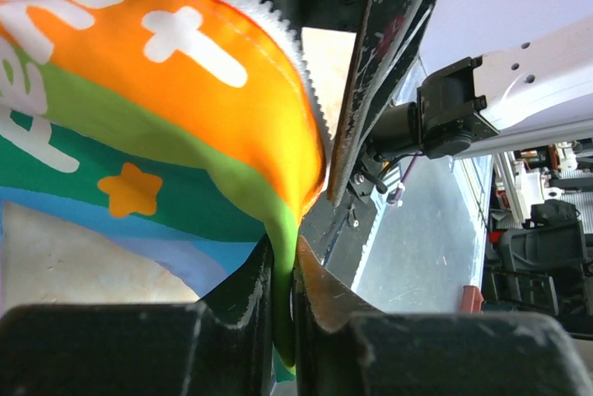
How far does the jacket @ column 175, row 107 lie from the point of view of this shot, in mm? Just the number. 93
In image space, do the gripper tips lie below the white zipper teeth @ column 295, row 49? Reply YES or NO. YES
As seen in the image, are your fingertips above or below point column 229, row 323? above
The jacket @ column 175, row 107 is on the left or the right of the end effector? left
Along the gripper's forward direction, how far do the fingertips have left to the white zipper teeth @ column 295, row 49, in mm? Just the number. 22
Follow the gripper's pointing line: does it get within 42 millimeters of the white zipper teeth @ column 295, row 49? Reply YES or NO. NO
